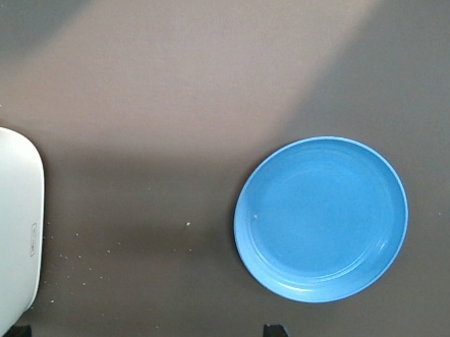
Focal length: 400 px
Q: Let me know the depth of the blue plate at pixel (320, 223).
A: 47.2 cm
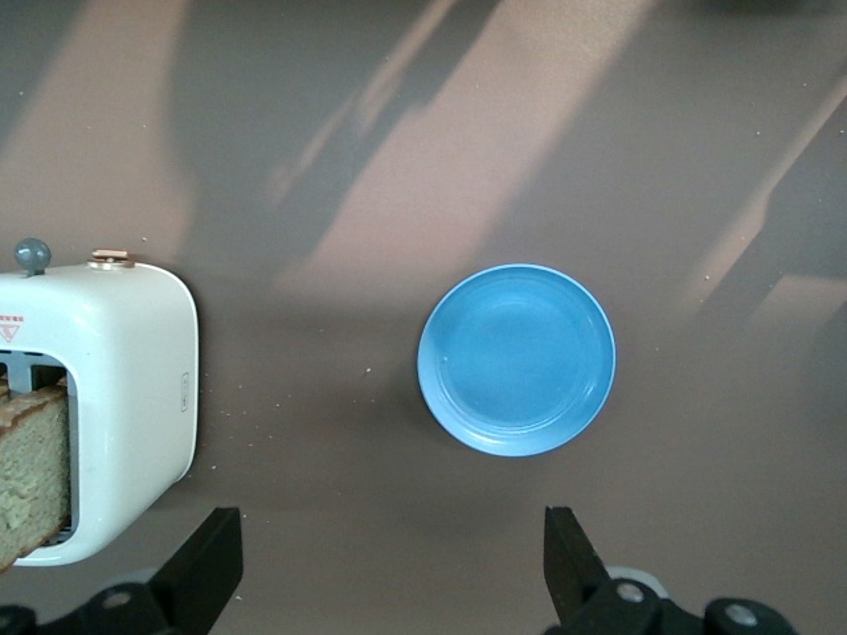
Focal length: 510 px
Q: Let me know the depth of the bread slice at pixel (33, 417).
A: 34.8 cm
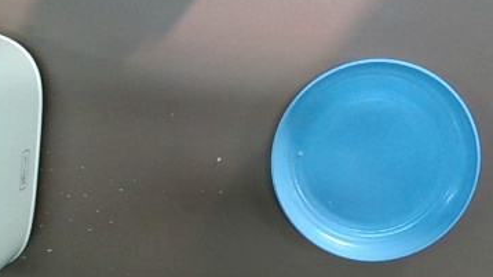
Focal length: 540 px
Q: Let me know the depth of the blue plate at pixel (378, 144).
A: 52.3 cm
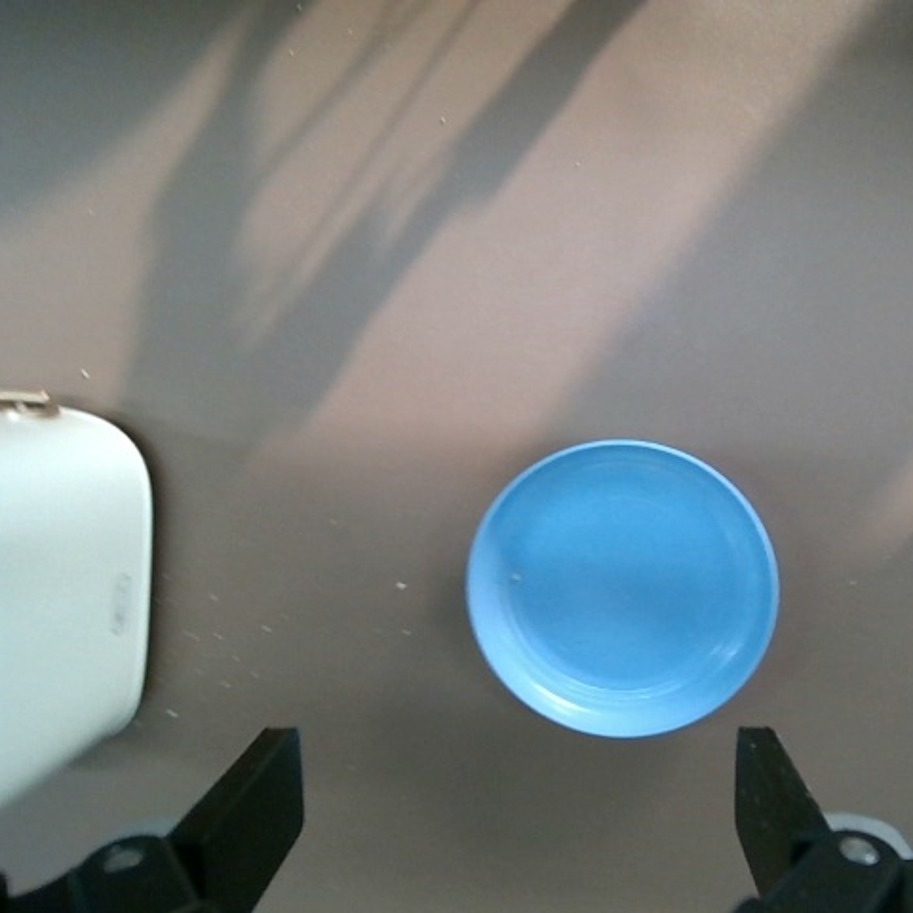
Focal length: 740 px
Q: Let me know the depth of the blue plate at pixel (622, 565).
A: 49.2 cm
